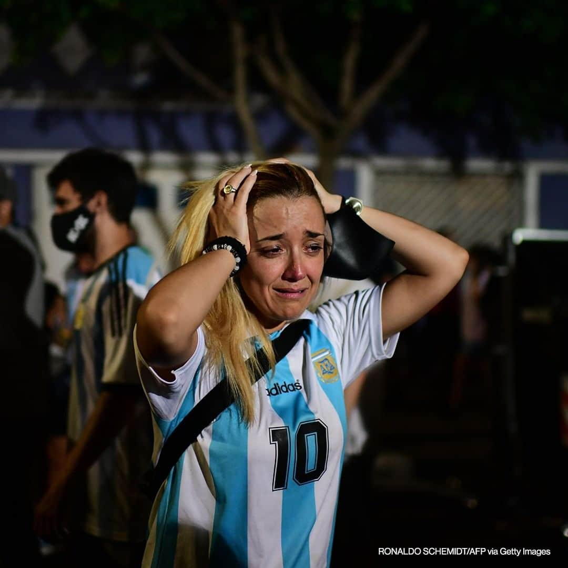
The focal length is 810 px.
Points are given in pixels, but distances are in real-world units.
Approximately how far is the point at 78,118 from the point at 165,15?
10.2ft

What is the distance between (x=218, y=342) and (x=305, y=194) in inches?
18.7

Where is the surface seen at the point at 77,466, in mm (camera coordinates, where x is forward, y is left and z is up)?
(2828, 720, -636)

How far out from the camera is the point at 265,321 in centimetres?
232

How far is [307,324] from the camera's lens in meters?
2.38

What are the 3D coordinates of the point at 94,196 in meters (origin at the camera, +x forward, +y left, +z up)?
(3.38, 0.79, 0.36)

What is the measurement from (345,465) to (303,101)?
22.8ft

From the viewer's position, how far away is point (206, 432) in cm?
211

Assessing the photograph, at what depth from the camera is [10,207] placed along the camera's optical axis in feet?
14.7

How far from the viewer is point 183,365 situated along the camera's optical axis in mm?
2049

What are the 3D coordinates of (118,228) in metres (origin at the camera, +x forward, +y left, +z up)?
(3.37, 0.69, 0.23)

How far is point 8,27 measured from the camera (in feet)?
37.1

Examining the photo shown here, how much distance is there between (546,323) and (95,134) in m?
8.50

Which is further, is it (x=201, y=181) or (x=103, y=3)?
(x=103, y=3)

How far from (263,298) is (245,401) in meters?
0.30

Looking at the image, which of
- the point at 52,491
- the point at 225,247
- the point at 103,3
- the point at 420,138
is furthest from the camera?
the point at 420,138

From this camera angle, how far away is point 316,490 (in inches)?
86.5

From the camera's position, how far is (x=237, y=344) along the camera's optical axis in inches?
85.9

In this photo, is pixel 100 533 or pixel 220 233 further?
pixel 100 533

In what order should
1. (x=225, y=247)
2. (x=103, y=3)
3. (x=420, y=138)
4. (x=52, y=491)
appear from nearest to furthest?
(x=225, y=247) → (x=52, y=491) → (x=103, y=3) → (x=420, y=138)

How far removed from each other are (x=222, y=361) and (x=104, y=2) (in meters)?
7.72

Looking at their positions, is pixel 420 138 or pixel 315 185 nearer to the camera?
pixel 315 185

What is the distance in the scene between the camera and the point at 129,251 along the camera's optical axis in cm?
325
